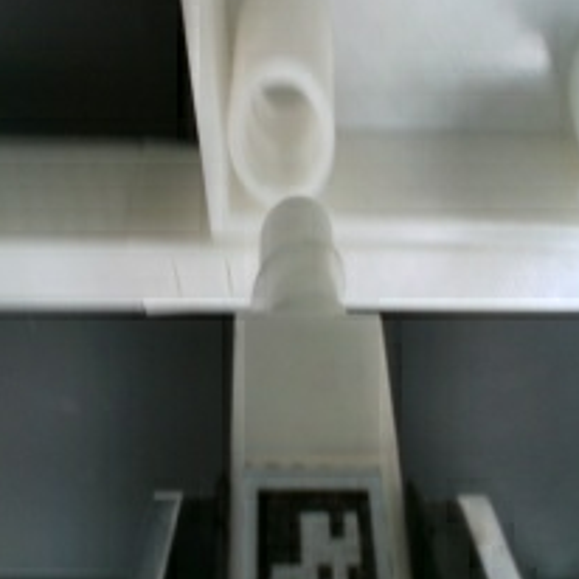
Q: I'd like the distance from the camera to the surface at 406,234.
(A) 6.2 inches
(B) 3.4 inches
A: A
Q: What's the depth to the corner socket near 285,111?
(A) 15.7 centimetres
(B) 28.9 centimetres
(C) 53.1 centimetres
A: A
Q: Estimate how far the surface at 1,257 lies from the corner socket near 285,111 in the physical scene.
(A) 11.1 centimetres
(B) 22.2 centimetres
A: A
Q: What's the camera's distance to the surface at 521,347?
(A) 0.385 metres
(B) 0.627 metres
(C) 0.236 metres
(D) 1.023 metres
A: C
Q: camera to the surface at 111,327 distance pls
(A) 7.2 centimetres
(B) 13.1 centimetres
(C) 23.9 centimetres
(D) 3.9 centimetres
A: C
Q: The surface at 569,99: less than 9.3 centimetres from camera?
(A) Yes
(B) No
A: B
